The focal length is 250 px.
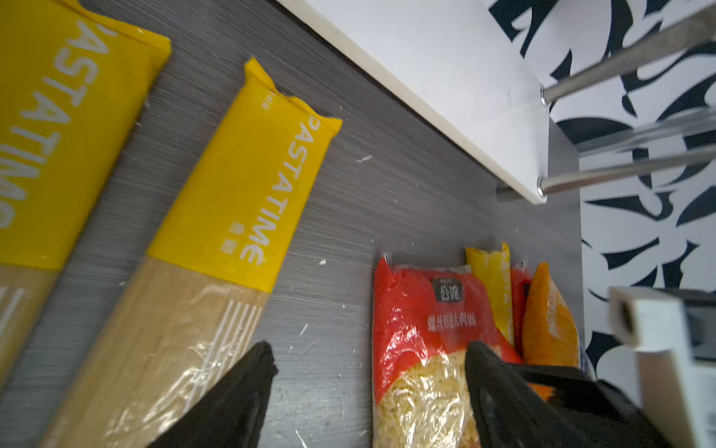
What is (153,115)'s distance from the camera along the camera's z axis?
0.580 feet

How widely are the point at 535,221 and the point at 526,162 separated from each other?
7.52 inches

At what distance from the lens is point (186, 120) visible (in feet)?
0.618

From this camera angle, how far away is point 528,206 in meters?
0.494

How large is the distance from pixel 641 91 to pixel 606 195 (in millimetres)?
253

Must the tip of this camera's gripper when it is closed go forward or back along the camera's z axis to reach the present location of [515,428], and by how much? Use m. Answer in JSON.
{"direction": "back", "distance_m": 0.029}

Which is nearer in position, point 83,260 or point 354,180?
point 83,260

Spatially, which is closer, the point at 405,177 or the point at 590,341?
the point at 405,177

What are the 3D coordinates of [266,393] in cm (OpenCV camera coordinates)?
(-3.7, 6.2, 9.3)

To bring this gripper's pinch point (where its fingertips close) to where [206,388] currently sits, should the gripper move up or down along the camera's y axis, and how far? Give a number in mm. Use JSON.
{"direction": "down", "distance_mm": 53}

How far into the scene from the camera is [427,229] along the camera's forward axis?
1.066ft

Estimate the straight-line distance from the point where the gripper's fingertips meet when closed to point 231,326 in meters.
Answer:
0.120

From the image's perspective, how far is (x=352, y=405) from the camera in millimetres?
239

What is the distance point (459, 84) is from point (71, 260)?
35.9cm

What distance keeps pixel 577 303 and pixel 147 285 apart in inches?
31.11

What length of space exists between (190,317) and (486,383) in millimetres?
169

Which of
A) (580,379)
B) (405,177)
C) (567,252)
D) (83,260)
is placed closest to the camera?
(83,260)

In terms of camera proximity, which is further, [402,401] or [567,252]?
[567,252]

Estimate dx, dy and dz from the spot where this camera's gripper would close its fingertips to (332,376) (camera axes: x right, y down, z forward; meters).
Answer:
(-0.030, 0.088, 0.135)

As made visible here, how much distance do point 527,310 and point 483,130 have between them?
0.870ft

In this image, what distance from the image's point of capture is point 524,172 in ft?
1.185

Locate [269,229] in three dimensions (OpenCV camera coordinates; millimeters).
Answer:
(-72, 10, 188)

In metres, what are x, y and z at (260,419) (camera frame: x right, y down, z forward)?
(-0.036, 0.067, 0.087)

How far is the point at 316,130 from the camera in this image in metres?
0.216

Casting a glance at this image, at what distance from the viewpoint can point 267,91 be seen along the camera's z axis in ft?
0.641

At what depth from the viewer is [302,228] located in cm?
23.0

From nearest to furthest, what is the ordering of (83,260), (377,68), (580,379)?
(83,260), (580,379), (377,68)
